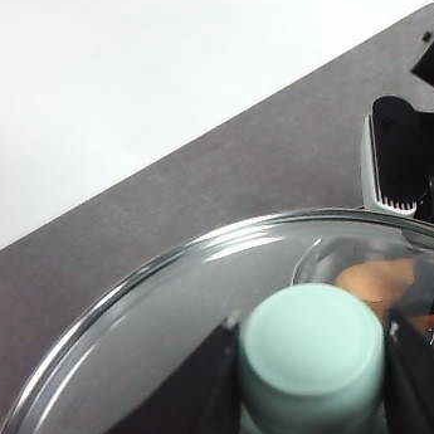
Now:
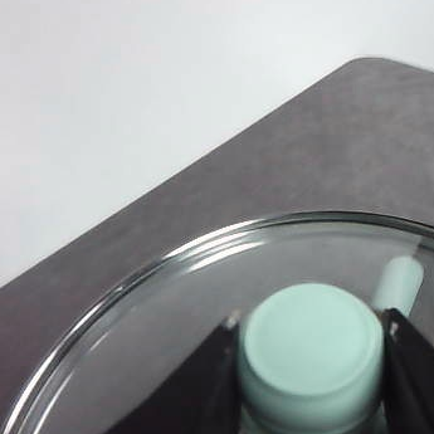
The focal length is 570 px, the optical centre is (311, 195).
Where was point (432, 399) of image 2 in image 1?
on the gripper
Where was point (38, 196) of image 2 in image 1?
[149, 113]
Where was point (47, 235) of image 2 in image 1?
[154, 147]
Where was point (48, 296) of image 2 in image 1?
[155, 196]
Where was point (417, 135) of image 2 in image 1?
out of view
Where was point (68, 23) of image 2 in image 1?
out of view
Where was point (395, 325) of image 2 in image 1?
on the gripper
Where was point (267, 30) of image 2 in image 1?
out of view
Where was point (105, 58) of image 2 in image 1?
out of view
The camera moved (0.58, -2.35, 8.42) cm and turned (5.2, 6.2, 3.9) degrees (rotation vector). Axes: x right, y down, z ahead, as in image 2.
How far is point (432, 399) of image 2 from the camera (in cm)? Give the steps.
Match in image 1: it moves with the camera, so can't triangulate
Estimated depth ~ 8.5 cm
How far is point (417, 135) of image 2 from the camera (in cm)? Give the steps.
Match in image 1: out of view, so can't triangulate
Estimated depth ~ 80.0 cm
